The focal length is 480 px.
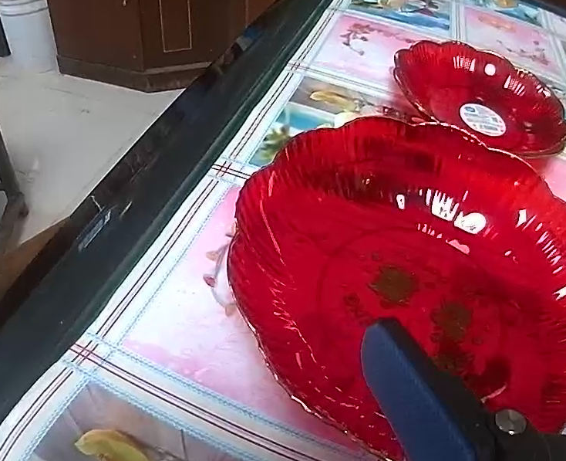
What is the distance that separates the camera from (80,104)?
1515 mm

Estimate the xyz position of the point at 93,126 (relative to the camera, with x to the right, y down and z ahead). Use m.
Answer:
(-0.617, -0.342, 1.443)

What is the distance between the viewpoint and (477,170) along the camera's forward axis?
10.84 inches

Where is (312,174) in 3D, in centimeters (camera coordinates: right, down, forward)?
(1.8, -3.2, 27.4)

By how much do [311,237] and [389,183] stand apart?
0.211ft

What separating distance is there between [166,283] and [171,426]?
7.8 cm

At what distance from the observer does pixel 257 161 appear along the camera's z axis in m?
0.308

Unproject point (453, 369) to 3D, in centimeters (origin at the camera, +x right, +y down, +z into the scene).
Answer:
(8.8, 6.9, 22.2)

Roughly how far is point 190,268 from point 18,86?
172.9 centimetres

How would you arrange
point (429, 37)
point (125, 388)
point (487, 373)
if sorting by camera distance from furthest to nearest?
point (429, 37)
point (487, 373)
point (125, 388)

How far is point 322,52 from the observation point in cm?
41.5

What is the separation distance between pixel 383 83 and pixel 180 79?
136.2cm

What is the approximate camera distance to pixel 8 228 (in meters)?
1.064

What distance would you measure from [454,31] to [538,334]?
376 millimetres

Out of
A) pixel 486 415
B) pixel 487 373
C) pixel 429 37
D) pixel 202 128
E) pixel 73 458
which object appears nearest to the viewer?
pixel 486 415

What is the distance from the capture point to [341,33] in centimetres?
44.7

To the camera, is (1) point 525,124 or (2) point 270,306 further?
(1) point 525,124

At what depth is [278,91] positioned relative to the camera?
36.5 cm

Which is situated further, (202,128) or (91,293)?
(202,128)

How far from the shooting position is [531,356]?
23.1cm

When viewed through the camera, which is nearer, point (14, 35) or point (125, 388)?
point (125, 388)

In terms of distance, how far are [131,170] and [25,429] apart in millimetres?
179

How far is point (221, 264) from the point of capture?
249 mm
